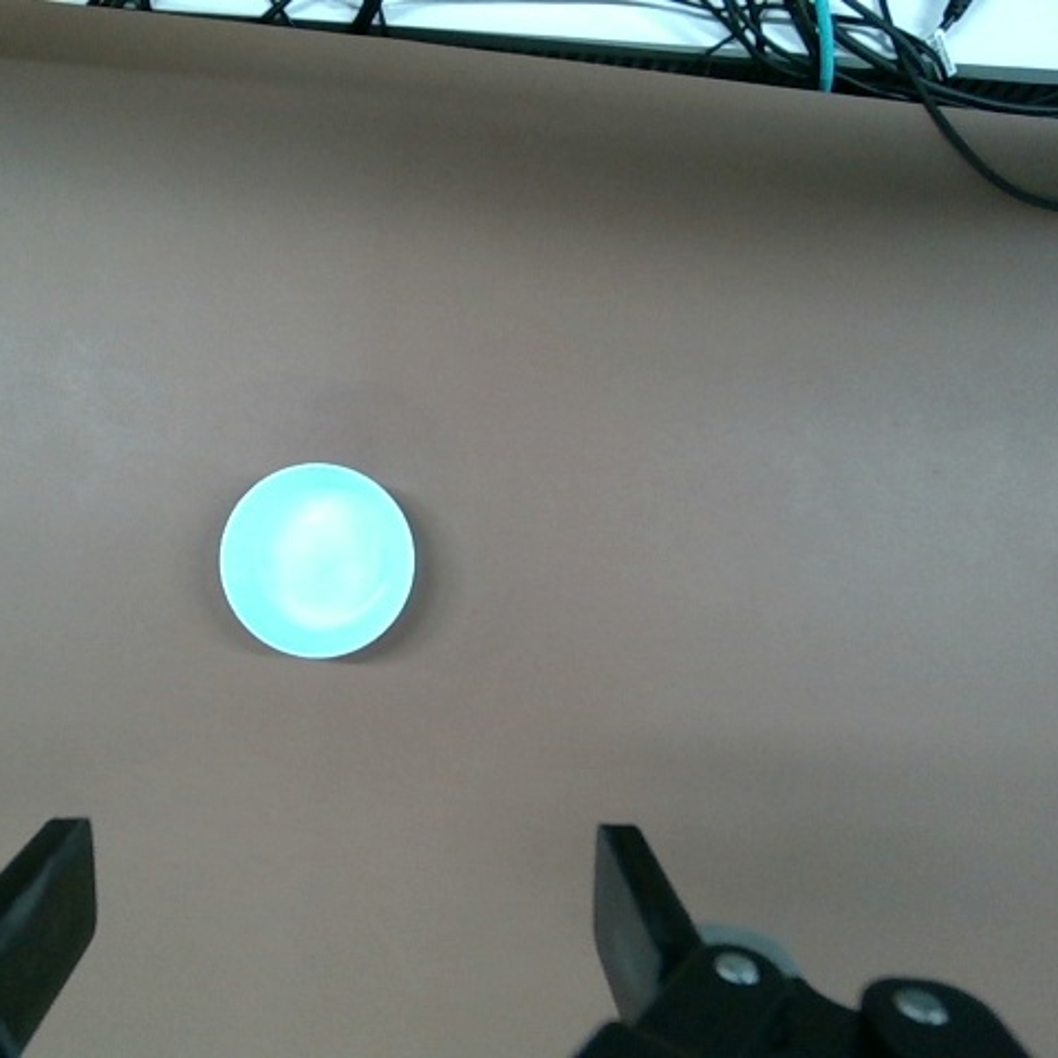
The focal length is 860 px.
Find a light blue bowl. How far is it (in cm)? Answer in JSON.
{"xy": [318, 541], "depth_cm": 56.3}
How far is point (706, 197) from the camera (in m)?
0.567
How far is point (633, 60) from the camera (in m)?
0.583
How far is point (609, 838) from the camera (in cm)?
14.0
